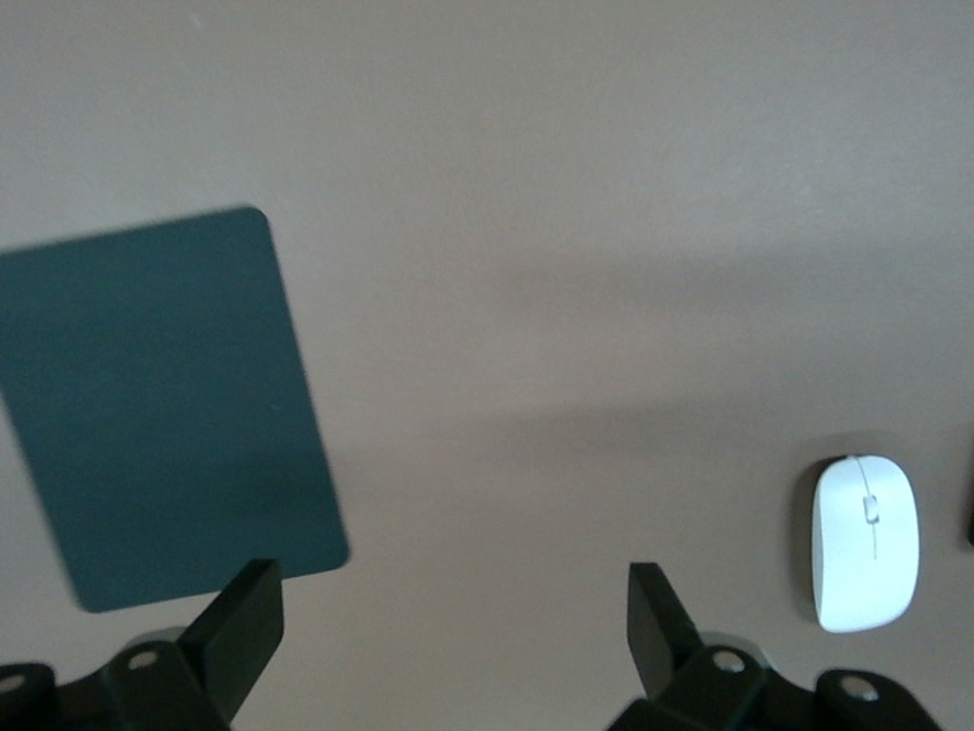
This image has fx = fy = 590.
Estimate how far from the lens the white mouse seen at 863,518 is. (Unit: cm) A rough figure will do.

Roughly 33 cm.

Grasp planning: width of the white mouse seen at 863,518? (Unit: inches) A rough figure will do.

Best guess: 2 in.

